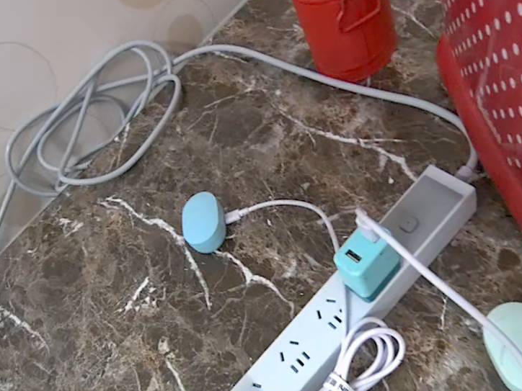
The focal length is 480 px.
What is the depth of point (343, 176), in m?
0.467
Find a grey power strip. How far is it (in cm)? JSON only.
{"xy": [434, 208], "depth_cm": 37.8}
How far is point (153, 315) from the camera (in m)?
0.484
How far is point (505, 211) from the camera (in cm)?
38.8
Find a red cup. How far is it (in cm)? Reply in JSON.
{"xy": [362, 52], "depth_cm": 48.9}
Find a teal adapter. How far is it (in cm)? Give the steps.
Position in the image: (367, 262)
Endpoints: (342, 245), (386, 282)
Span in the image = √((386 - 342)² + (282 - 245)²) = 57 px
Real span ≈ 4.2 cm
Depth = focal length × real span / span in the image = 480 × 4.2 / 57 = 35.4 cm
